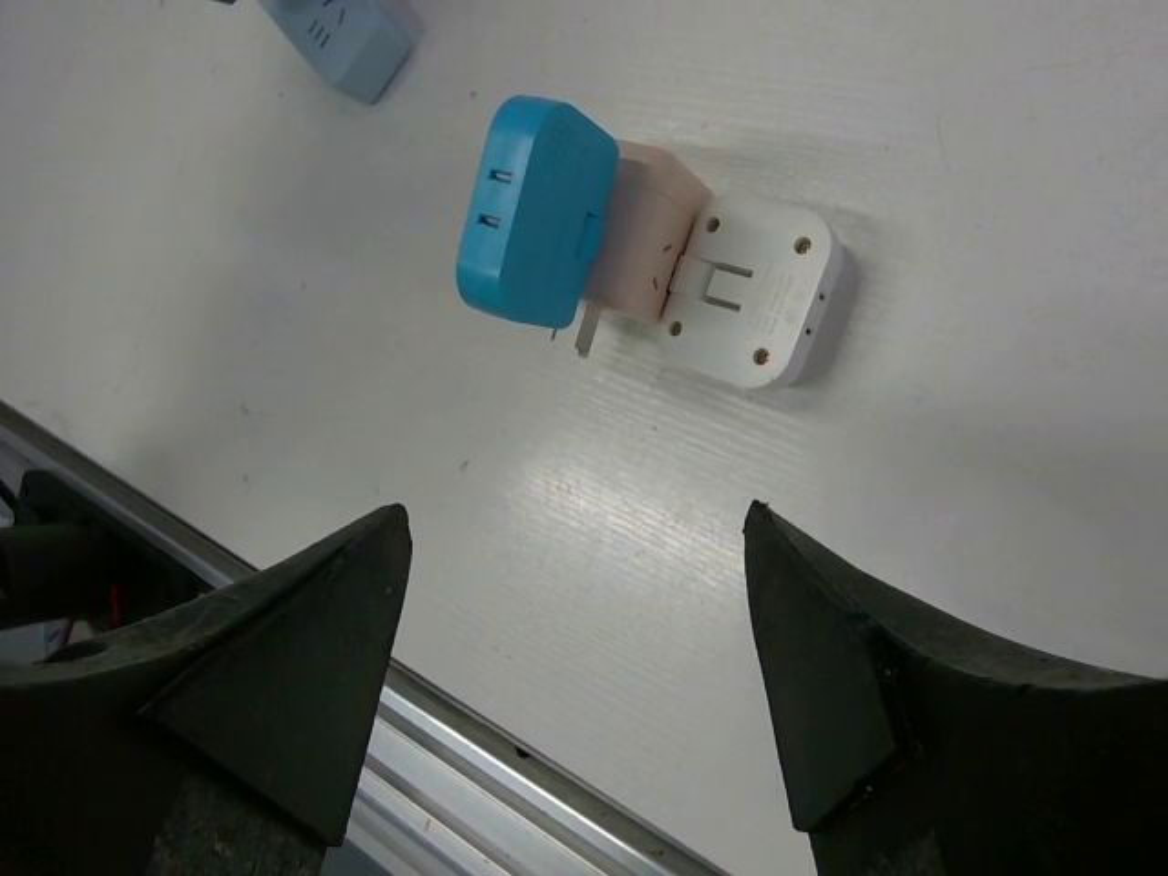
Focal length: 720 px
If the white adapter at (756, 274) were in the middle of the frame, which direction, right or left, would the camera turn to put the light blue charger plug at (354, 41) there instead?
left
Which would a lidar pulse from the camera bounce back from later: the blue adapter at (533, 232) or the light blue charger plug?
the light blue charger plug
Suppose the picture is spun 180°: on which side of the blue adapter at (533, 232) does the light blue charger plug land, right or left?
right
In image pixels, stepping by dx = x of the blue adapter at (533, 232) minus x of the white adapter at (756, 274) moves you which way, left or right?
left
